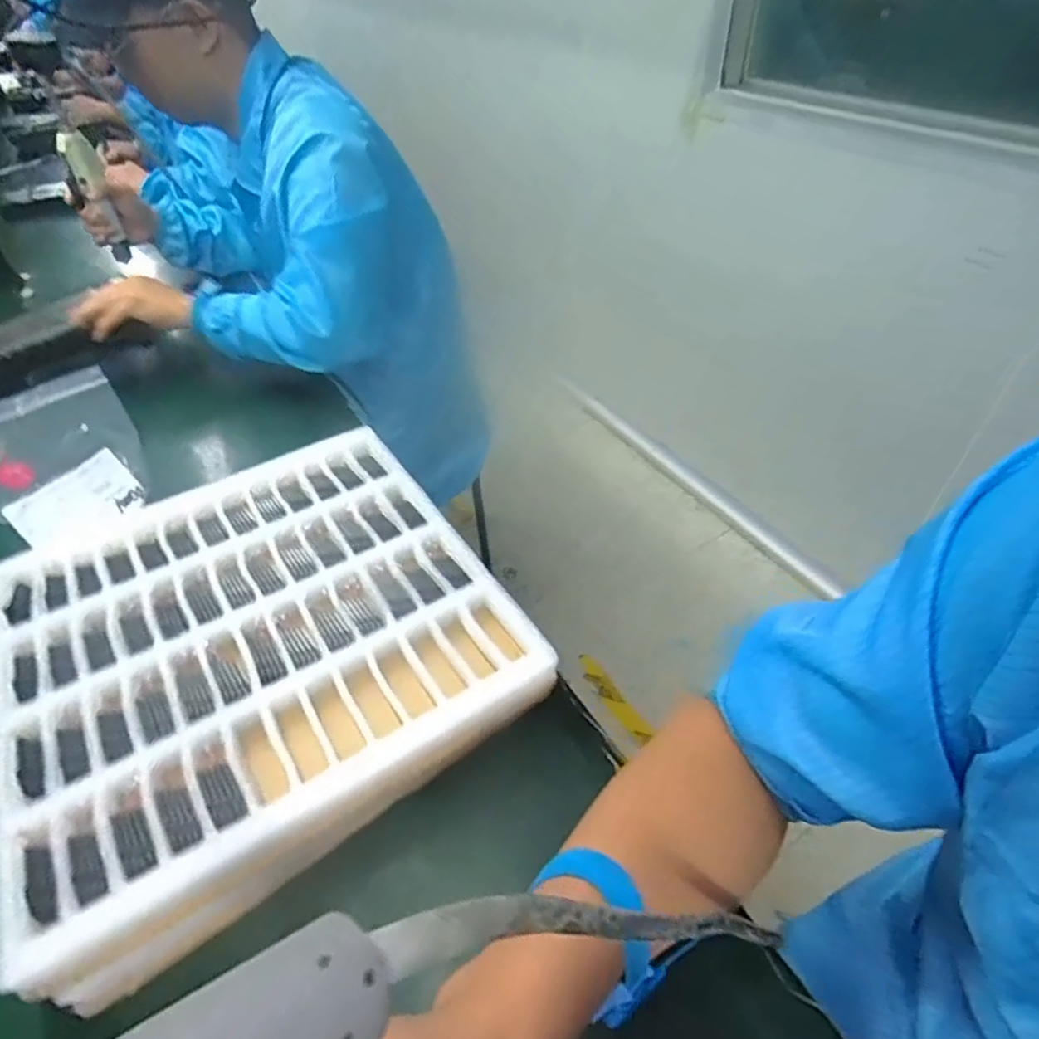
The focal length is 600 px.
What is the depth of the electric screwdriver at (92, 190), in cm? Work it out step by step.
Edge pixels: (72, 129), (116, 261)
Actual size parallel to the image plane ≈ 20.2 cm
Size in pixels = √((116 − 72)² + (261 − 129)²) = 139 px
Distance from the camera = focal length × actual size ÷ size in pixels = 600 × 20.2 ÷ 139 = 87.2 cm
